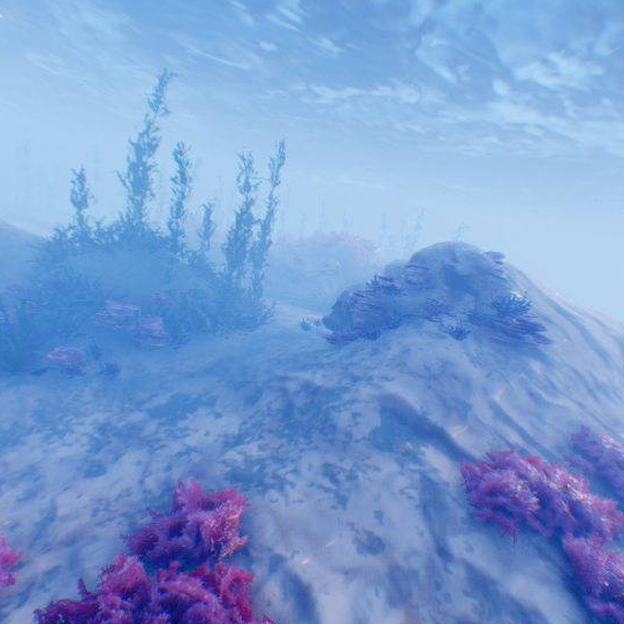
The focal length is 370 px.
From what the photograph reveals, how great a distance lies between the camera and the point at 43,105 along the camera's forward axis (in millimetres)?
46549

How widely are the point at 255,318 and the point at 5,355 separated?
7392mm

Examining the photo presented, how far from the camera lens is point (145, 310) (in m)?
12.8

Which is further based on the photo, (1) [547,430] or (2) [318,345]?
(2) [318,345]

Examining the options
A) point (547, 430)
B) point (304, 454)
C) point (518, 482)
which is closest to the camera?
point (518, 482)

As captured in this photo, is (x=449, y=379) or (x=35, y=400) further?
(x=35, y=400)

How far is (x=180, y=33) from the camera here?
1914cm

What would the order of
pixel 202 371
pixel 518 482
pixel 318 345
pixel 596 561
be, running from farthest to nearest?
pixel 318 345 → pixel 202 371 → pixel 518 482 → pixel 596 561

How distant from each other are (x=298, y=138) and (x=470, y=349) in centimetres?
3234

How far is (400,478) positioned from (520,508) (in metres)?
1.80

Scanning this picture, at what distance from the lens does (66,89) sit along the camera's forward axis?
3594 cm

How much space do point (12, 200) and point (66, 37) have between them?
137 feet

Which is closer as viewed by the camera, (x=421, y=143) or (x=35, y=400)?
(x=35, y=400)

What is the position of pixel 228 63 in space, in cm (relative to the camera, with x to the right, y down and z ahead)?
(-484, -1453, 2156)

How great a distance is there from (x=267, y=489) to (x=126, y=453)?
11.4ft

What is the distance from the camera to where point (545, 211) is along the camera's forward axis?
149 feet

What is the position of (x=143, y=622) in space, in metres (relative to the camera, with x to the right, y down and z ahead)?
(-1.67, 3.09, 3.79)

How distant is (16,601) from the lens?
4.73m

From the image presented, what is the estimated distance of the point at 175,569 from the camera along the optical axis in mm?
4526

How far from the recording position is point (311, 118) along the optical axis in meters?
28.3

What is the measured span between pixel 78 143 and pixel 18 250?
85264 millimetres

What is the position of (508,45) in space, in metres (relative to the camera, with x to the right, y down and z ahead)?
(7.67, -10.38, 13.90)

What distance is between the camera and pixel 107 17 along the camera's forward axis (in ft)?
62.8
